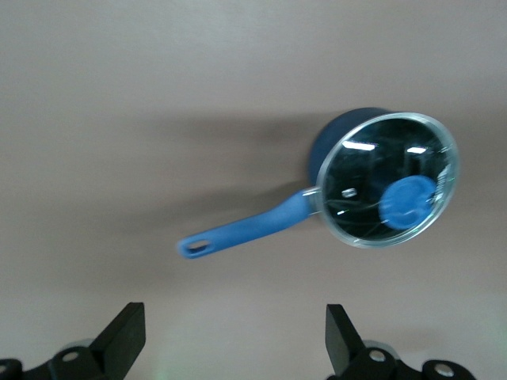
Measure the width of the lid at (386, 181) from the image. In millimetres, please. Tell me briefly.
The real width of the lid at (386, 181) is roughly 166 mm.
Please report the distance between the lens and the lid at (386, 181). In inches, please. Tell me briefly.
The depth of the lid at (386, 181) is 13.7 in.
